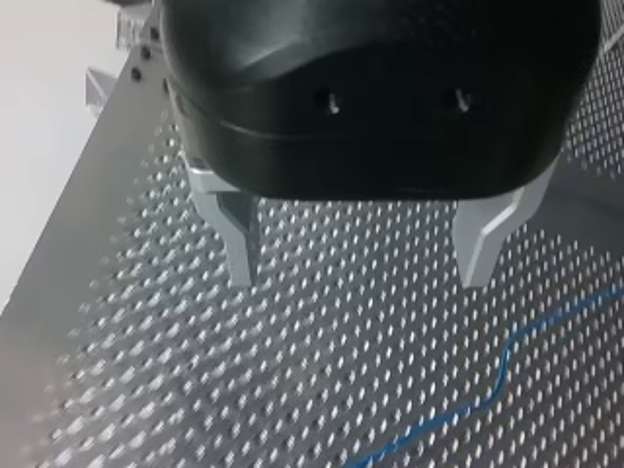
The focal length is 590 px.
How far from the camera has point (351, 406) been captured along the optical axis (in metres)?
0.44

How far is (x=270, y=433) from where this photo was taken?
0.41 m

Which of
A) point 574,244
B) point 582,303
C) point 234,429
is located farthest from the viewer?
point 574,244

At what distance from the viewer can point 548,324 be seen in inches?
21.63

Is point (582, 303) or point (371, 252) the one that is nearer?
point (371, 252)

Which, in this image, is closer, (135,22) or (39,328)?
(39,328)

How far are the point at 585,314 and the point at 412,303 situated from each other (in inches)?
7.35

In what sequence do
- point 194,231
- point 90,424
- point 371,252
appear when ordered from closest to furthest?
point 90,424
point 194,231
point 371,252

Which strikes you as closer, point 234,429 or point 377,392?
point 234,429

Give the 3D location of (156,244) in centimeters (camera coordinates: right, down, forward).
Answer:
(-12.2, 0.9, 46.8)

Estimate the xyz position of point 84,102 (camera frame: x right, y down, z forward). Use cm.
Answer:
(-20.8, -12.0, 54.8)

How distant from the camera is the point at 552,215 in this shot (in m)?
0.63

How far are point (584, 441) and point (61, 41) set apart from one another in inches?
23.64

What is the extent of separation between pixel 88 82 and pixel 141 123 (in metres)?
0.08

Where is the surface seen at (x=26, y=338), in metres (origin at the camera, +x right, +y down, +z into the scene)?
(-0.192, 0.070, 0.399)

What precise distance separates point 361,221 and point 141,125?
0.703 feet

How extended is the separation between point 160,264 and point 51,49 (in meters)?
0.27

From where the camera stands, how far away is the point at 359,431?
1.429 ft

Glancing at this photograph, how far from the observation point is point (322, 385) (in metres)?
0.45

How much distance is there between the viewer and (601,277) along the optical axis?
606 mm

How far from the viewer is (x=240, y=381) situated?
1.405 ft

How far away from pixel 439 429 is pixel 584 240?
29.2 centimetres

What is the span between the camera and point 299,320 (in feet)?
1.54
